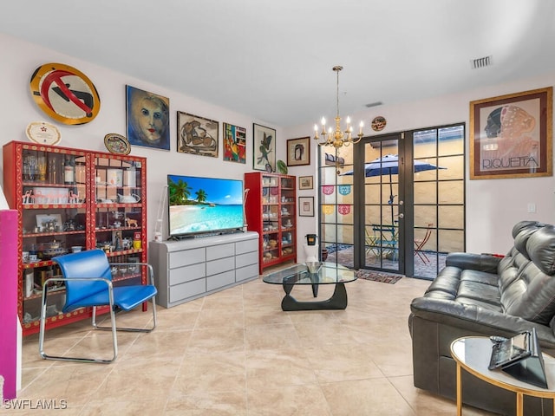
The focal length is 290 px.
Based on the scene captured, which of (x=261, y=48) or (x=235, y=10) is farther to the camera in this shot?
(x=261, y=48)

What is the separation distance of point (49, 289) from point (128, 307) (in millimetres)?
909

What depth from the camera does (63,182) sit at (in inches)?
110

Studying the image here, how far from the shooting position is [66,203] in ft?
9.17

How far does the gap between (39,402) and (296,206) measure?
15.0 feet

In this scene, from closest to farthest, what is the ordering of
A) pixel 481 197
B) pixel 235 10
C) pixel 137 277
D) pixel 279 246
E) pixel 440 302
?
1. pixel 440 302
2. pixel 235 10
3. pixel 137 277
4. pixel 481 197
5. pixel 279 246

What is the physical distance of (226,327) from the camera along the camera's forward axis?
2.85 metres

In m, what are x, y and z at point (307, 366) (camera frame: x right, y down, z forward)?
(0.22, 1.18, 2.16)

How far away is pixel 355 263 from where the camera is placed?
511 cm

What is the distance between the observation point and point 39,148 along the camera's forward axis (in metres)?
2.59

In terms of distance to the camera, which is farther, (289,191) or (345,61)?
(289,191)

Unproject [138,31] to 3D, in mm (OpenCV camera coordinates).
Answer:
(-1225, -1553, 2561)

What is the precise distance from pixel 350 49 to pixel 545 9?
1.49 m

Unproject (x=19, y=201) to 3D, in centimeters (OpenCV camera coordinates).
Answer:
(-219, -6, 247)

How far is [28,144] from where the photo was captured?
2.50 meters

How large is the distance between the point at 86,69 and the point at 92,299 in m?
2.39

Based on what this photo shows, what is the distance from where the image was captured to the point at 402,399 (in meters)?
1.79

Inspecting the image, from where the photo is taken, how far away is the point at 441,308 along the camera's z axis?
68.1 inches

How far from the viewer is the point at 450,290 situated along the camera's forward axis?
2514 millimetres

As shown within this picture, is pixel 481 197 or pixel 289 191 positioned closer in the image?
pixel 481 197

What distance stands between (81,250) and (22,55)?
190cm

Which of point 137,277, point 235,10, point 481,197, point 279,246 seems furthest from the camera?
point 279,246

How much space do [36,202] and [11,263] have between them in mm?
987
